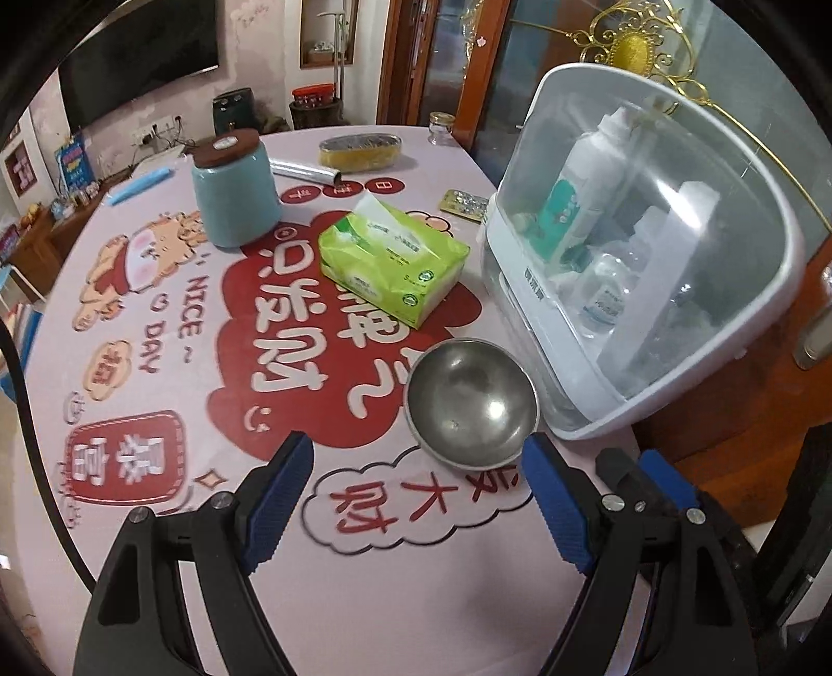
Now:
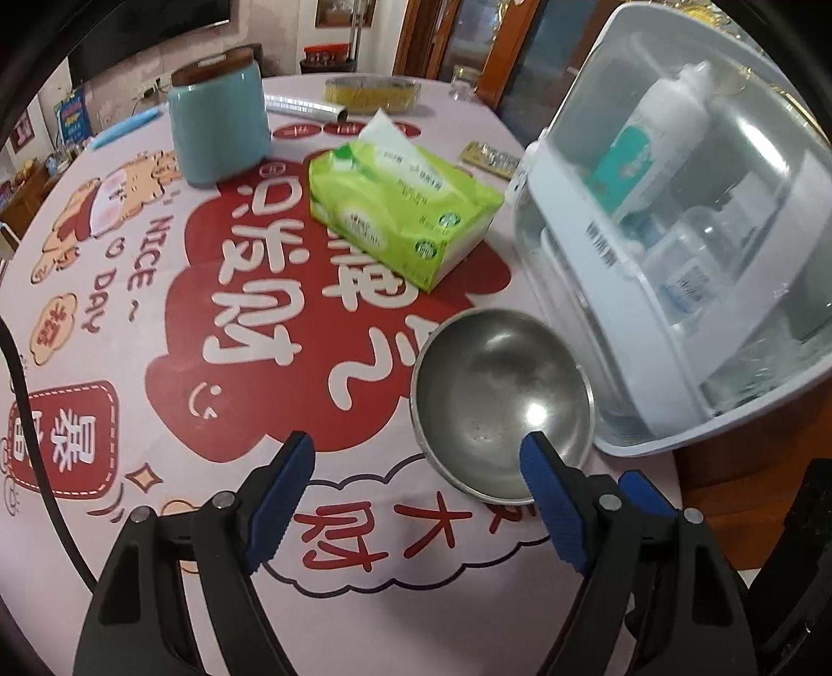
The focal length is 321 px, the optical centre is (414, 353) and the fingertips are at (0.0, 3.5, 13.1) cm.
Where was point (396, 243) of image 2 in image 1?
[388, 296]
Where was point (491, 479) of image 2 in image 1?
[468, 459]
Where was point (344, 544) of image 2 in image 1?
[366, 513]
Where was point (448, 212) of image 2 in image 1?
[425, 270]
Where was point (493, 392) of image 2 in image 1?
[464, 398]
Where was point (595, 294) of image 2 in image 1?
[534, 320]
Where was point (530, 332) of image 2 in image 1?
[489, 353]
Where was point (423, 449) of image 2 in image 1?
[419, 442]
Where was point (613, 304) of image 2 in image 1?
[546, 328]
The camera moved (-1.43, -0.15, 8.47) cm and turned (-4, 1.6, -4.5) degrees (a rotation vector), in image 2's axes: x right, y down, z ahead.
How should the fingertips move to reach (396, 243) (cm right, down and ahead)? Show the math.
Match in image 1: (388, 296)
Lens distortion: too large to triangulate
Depth ≈ 20.9 cm
Right of the camera ≈ -1.2 cm
Down from the camera ≈ -7.5 cm
Offset = (right, down, depth) - fingertips = (-1.2, -7.5, 20.9) - (0.0, 3.5, 13.1) = (-1.2, -11.0, 7.8) cm
Would closing now pinch that exact spot? no
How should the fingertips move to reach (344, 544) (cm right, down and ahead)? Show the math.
Match in image 1: (366, 513)
Lens distortion: too large to triangulate
Depth ≈ 16.1 cm
Right of the camera ≈ -4.1 cm
Down from the camera ≈ 11.3 cm
Offset = (right, down, depth) - fingertips = (-4.1, 11.3, 16.1) - (0.0, 3.5, 13.1) = (-4.1, 7.8, 3.0) cm
Would closing now pinch that exact spot? no
